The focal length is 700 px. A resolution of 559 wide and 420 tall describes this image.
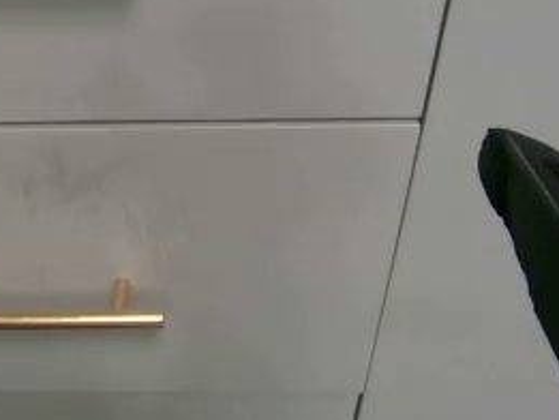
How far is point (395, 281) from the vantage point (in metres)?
0.475

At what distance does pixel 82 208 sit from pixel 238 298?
0.127 metres

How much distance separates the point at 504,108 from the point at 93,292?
10.42 inches

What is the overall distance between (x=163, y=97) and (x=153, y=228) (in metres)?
0.093

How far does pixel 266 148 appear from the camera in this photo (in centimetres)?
37.9

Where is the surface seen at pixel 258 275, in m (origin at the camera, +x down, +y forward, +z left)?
(0.041, 0.449, 0.016)

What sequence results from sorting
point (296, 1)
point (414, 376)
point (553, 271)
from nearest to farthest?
point (553, 271) → point (296, 1) → point (414, 376)

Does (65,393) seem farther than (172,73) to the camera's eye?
Yes

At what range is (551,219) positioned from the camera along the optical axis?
107 millimetres

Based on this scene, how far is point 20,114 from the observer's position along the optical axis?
0.338m

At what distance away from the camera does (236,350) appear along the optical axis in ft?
1.637

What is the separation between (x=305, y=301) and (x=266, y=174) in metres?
0.118

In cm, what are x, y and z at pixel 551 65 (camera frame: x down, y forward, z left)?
(-7.4, 37.1, -13.5)

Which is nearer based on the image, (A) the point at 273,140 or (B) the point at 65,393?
(A) the point at 273,140

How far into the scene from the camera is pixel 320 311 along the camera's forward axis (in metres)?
0.485

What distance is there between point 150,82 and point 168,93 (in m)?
0.011

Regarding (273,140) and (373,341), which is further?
(373,341)

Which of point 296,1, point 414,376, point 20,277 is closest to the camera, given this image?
point 296,1

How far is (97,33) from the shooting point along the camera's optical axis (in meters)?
0.314

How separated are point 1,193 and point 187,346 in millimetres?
179

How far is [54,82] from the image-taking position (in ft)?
1.078

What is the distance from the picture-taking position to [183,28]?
320 mm

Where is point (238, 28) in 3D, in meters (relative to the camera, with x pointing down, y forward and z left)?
(-0.086, 0.325, 0.020)
